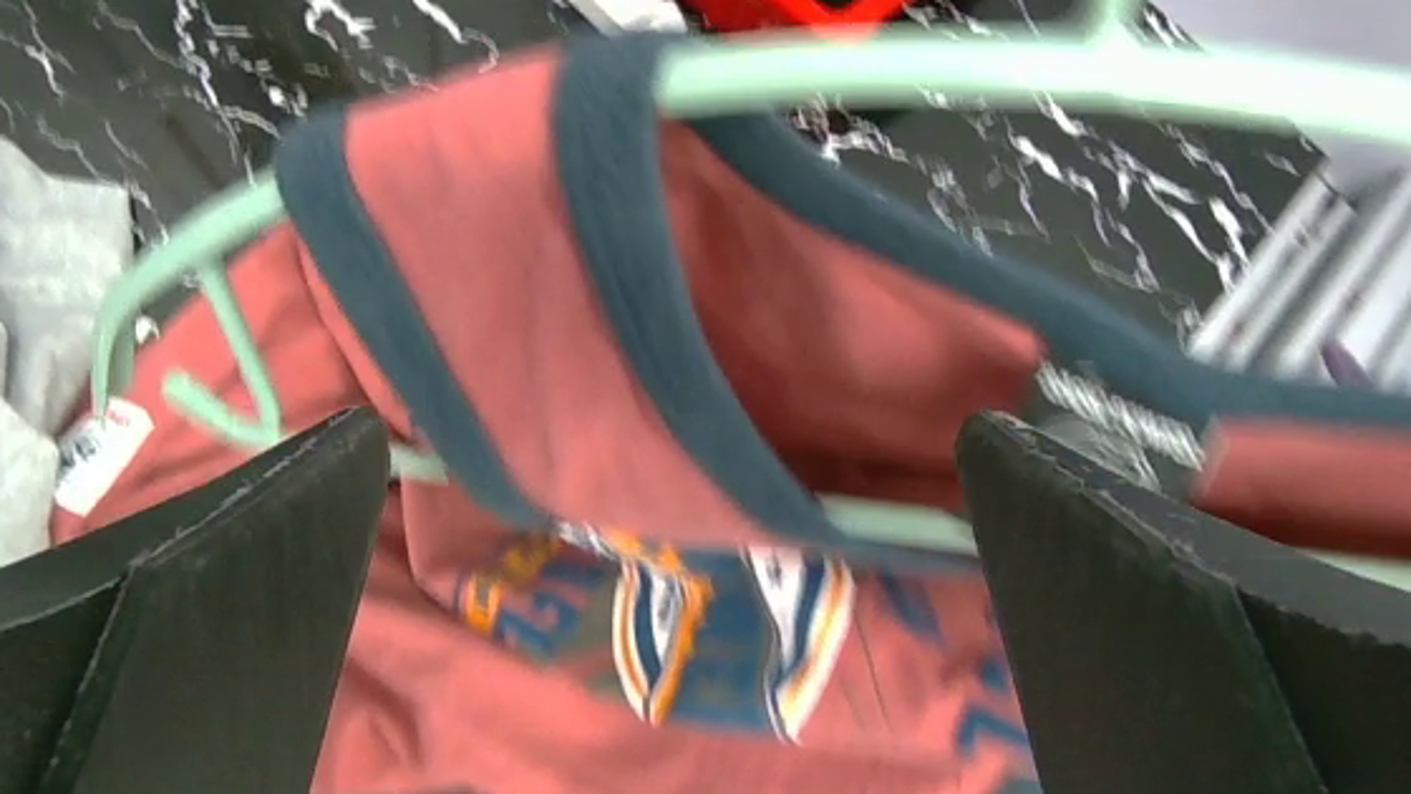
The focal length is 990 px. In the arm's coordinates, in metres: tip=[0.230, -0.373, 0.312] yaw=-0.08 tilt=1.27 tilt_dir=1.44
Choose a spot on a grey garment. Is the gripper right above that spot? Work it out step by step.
Grey garment: at (3, 253)
Spot straight below the gripper: (563, 612)
Error right in the image ≈ -0.243 m
Error up in the image ≈ 0.139 m
Image right, in the arm's axes = (cos(yaw), sin(yaw)) = (cos(-0.08), sin(-0.08)) = (0.997, -0.080)
Image up, in the arm's axes = (-sin(yaw), cos(yaw)) = (0.080, 0.997)
Move = error right × image right + error up × image up = -0.243 × (0.997, -0.080) + 0.139 × (0.080, 0.997) = (-0.231, 0.158) m
Target = tip + move = (0.230, -0.373) + (-0.231, 0.158) = (-0.001, -0.215) m
Distance to move = √((-0.231)² + 0.158²) = 0.280 m
Lined up (within 0.02 m)? 0.280 ≥ 0.02, so no
